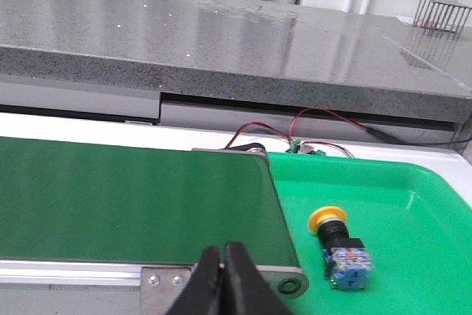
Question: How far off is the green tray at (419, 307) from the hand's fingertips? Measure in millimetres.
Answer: 296 millimetres.

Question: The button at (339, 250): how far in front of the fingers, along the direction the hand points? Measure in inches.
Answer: 8.2 inches.

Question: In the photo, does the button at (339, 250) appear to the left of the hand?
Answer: No.

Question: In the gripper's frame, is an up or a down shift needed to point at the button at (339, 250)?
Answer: Down.

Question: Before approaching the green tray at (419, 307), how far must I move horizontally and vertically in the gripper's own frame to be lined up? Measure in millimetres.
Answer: Right by 165 millimetres, down by 163 millimetres.

